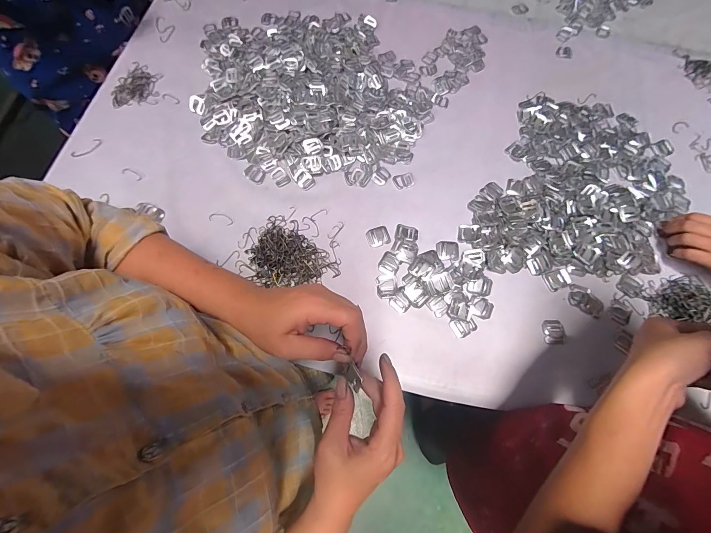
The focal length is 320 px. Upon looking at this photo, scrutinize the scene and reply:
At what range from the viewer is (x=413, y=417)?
1.04 meters

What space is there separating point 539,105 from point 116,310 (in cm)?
70.4

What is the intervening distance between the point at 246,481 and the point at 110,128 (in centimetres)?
60.3

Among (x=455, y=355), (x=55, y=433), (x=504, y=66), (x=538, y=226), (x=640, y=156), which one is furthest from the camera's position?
(x=504, y=66)

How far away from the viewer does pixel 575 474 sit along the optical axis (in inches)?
9.40

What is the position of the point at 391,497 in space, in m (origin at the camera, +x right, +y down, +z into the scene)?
(0.126, 0.805, 1.099)

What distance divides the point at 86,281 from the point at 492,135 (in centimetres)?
60.7

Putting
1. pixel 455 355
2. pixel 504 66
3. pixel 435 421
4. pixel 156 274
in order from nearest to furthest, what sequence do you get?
pixel 156 274
pixel 455 355
pixel 504 66
pixel 435 421

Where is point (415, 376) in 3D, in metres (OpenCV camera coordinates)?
(0.083, 0.151, 0.435)

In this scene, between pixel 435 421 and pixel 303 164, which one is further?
pixel 435 421

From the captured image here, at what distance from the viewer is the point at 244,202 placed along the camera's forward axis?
50.4cm

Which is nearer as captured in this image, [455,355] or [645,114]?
[455,355]

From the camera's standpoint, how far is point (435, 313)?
46.4cm

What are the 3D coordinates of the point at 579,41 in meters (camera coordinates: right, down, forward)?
(0.454, -0.455, 0.638)

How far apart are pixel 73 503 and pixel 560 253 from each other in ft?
1.91

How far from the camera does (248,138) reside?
1.750 ft

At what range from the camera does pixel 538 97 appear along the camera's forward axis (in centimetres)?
59.4

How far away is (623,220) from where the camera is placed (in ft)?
1.67

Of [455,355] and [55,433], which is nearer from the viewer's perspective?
[55,433]

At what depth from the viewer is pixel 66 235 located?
9.95 inches

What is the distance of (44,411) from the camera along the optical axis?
0.16 metres

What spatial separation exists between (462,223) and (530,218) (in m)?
0.10

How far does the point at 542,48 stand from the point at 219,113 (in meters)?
0.64
